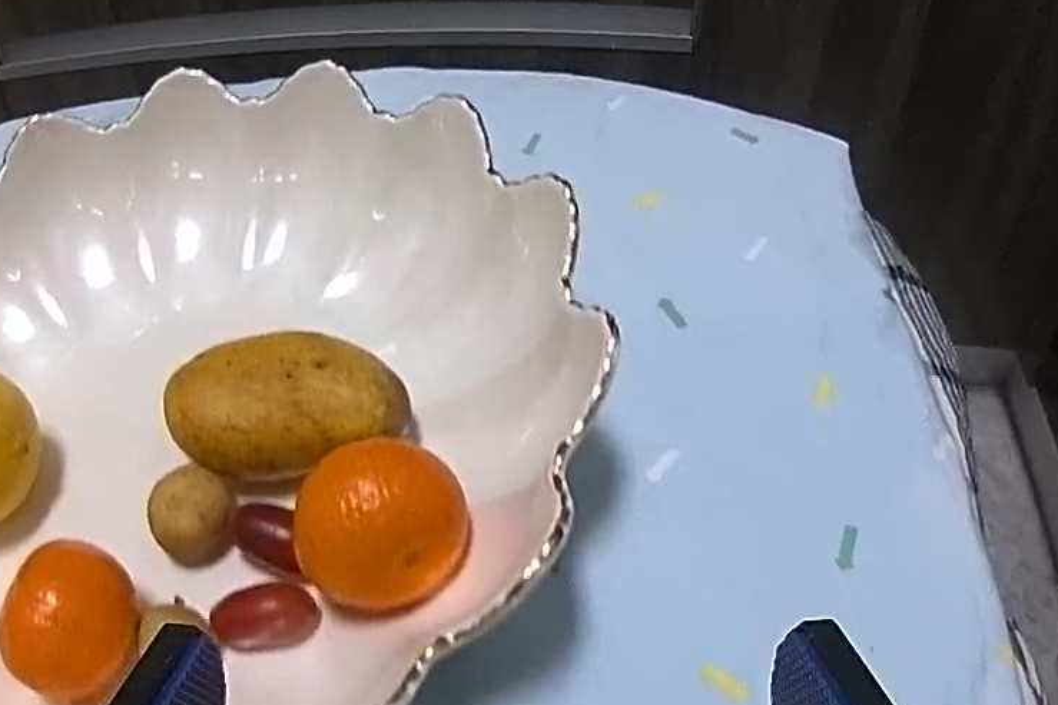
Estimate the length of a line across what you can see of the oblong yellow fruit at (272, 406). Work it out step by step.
Physical span ≈ 7.1 cm
Edge pixels: (169, 432), (396, 375)
Span in pixels = √((396 - 169)² + (432 - 375)²) = 234 px
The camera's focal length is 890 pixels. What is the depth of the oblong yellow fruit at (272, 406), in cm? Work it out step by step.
Distance from the camera = focal length × physical span / span in pixels = 890 × 7.1 / 234 = 27.0 cm
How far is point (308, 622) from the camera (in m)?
0.24
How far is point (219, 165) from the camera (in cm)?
33.0
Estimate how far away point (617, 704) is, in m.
0.23
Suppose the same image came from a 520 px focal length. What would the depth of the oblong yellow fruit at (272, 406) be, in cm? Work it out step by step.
Distance from the camera = focal length × physical span / span in pixels = 520 × 7.1 / 234 = 15.8 cm
